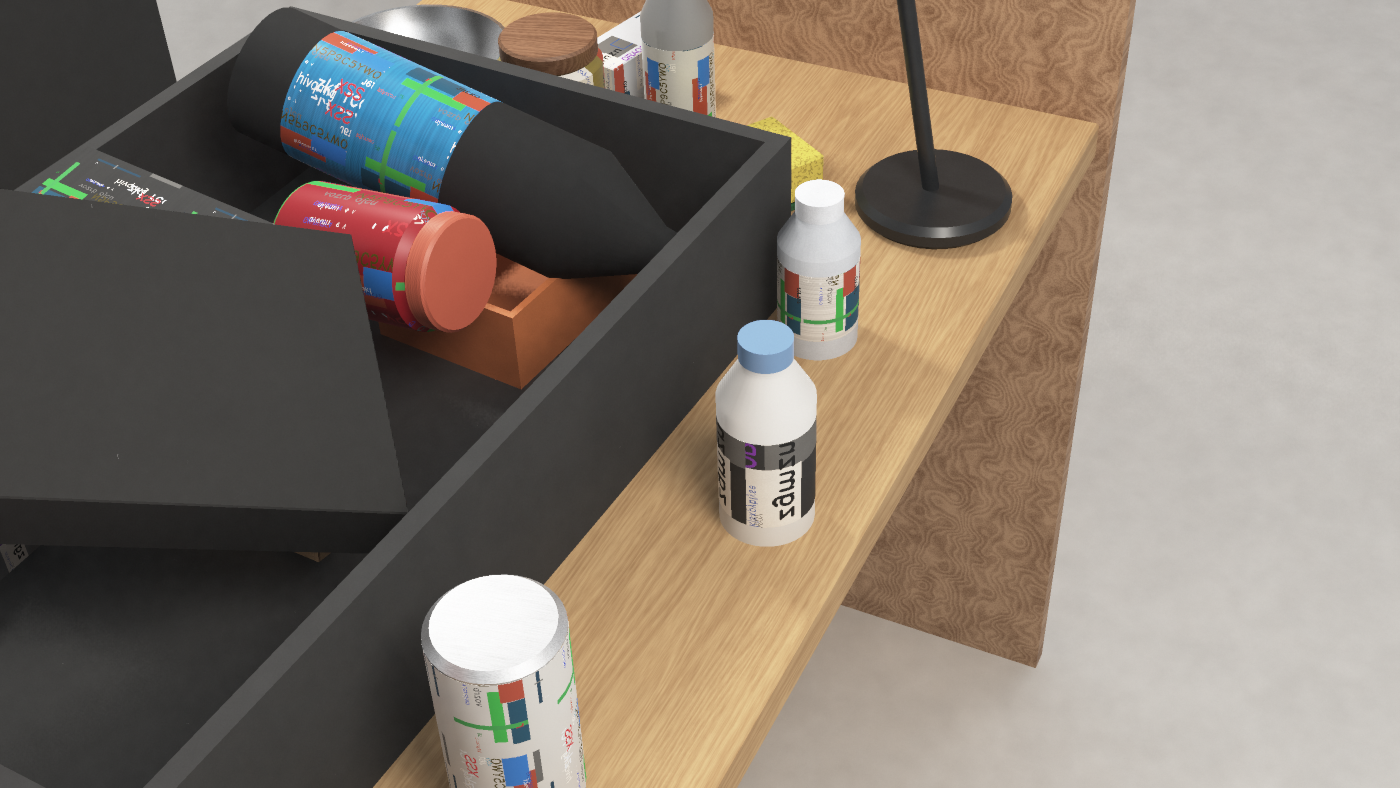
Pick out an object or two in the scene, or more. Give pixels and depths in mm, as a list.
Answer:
- can (504,685): 757 mm

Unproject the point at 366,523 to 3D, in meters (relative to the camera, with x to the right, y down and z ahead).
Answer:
(-0.169, 0.066, 0.880)

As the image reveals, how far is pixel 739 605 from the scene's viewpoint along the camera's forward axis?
946 mm

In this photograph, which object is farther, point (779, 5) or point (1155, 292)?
point (1155, 292)

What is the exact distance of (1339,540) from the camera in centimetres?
182.6

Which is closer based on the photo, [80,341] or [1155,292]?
[80,341]

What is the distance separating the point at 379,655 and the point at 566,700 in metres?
0.10

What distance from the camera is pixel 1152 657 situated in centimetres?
171.1

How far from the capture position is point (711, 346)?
3.518ft

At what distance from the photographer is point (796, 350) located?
110.7 centimetres

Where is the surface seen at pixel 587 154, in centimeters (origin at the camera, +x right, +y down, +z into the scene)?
(-6.9, -14.6, 106.0)

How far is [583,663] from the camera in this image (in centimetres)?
91.8

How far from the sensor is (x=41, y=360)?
0.83 meters

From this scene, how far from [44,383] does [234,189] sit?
0.43m

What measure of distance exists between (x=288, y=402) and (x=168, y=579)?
15.5 centimetres

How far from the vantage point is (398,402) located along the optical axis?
1082 mm

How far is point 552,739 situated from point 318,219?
1.227 feet
